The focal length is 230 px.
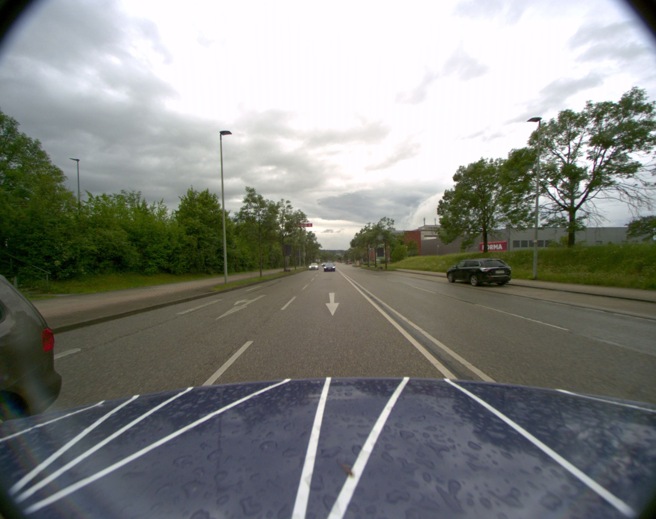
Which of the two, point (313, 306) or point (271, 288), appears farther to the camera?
point (271, 288)

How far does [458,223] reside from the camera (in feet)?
87.0

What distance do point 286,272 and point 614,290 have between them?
26115 millimetres

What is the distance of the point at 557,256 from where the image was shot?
1839 cm

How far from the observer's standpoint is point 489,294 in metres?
11.3

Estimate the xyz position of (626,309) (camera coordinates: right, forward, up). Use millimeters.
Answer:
(9802, 7608, -1551)

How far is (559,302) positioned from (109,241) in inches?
931

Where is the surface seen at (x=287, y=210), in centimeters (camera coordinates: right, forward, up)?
(-536, 2937, 658)

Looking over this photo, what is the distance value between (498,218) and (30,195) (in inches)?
1435

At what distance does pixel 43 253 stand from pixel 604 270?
31194 mm

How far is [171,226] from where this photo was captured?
2464 cm

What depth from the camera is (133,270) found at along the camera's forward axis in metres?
17.5

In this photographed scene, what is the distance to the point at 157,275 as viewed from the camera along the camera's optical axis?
1919 cm

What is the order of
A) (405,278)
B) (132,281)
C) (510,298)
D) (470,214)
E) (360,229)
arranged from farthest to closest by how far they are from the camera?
(360,229) > (470,214) > (405,278) > (132,281) > (510,298)

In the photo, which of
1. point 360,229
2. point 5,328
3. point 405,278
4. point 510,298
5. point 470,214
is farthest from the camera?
point 360,229

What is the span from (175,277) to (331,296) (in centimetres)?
1691

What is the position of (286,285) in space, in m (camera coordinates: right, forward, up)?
(-3.12, 16.73, -1.70)

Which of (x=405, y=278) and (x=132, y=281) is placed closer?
(x=132, y=281)

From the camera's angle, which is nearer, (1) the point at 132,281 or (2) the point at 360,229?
(1) the point at 132,281

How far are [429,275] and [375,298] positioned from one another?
1728cm

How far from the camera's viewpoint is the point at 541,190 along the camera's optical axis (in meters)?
18.4

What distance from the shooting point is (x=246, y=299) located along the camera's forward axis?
1062 cm

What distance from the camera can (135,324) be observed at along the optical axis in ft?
22.4
